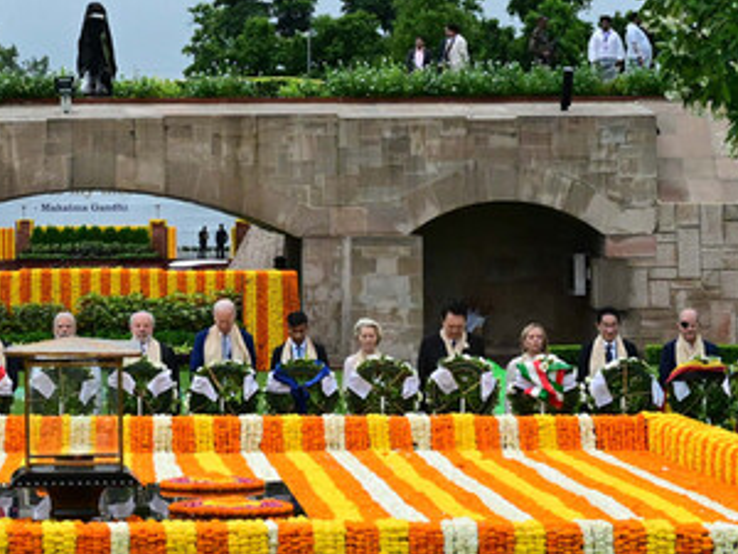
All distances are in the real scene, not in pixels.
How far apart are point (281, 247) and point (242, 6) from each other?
115 ft

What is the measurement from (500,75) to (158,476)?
56.8 feet

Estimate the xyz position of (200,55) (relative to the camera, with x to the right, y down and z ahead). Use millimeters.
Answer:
(-5504, -7251, 62220)

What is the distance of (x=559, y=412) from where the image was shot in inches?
520

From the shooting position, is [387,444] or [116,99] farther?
[116,99]

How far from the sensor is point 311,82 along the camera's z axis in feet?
90.4

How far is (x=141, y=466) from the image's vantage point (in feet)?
36.4

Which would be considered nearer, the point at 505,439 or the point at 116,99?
the point at 505,439

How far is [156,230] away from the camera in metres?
40.5

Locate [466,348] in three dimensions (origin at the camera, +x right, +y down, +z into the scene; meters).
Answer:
(0.73, 0.55, 14.74)

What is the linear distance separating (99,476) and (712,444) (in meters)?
3.74

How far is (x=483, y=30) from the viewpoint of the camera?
5227cm

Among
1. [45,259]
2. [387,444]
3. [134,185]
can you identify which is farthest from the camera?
[45,259]

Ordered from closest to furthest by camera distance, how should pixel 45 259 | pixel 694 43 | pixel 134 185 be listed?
pixel 694 43
pixel 134 185
pixel 45 259

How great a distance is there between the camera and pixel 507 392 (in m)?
13.2

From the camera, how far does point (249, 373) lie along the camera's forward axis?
13.2 metres

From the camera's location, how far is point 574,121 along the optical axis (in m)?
25.9

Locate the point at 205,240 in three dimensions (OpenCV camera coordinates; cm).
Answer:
(-351, -80, 4091)

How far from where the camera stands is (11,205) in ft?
150

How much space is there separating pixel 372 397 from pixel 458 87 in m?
14.6

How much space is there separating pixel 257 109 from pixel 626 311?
18.8 ft

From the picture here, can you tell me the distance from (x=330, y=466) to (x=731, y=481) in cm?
223

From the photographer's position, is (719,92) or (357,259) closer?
(719,92)
